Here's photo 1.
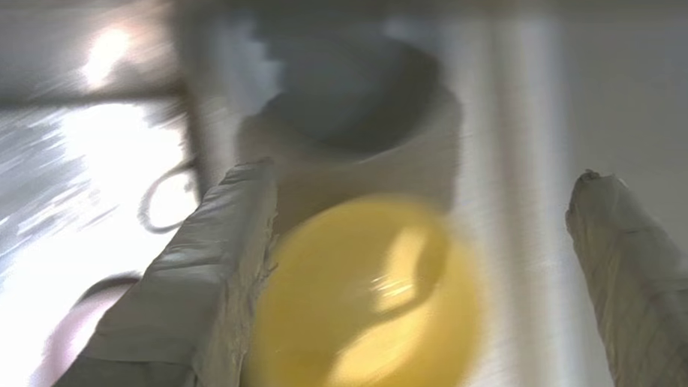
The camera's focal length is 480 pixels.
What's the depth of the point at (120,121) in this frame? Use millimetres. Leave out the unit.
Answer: 463
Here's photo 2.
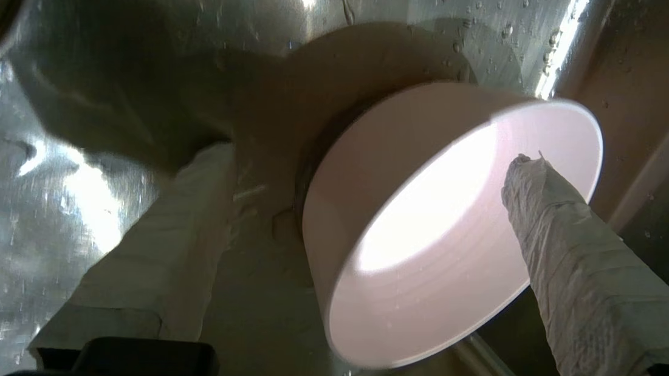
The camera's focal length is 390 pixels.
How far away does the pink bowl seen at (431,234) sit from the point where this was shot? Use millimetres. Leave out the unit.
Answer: 196
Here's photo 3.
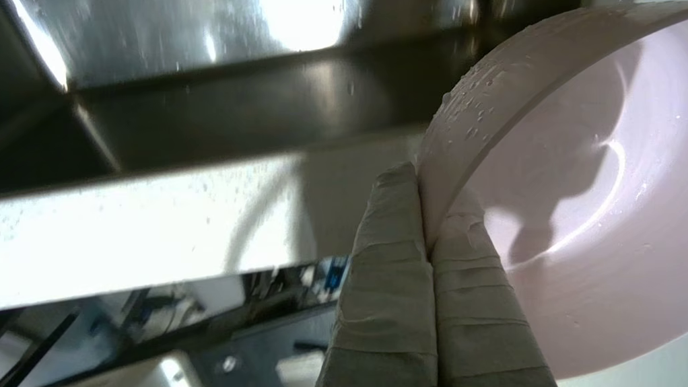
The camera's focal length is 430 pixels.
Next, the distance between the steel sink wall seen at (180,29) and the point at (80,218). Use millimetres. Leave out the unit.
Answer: 246
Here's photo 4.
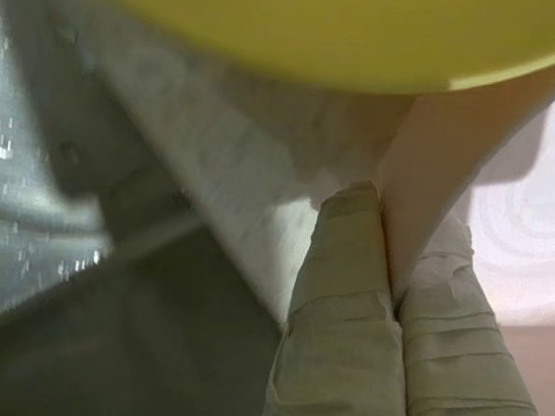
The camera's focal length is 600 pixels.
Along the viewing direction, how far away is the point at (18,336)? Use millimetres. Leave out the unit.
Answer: 384
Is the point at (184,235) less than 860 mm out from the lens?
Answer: yes
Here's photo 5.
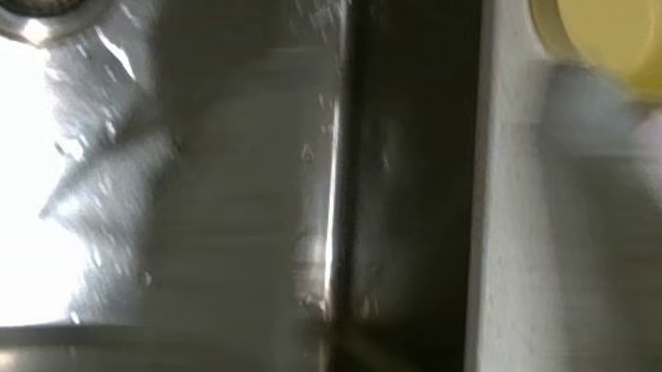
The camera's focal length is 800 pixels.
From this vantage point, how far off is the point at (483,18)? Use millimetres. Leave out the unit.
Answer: 471
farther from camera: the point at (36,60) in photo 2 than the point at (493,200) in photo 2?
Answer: no
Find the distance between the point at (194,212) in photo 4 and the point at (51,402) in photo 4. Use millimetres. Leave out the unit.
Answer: 148
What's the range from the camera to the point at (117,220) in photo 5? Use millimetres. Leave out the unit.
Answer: 619
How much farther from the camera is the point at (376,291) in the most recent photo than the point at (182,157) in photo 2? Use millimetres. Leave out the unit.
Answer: 463
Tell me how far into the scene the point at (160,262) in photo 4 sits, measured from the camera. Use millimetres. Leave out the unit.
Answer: 370
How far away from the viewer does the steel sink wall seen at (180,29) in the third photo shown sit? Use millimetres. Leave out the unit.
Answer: 486
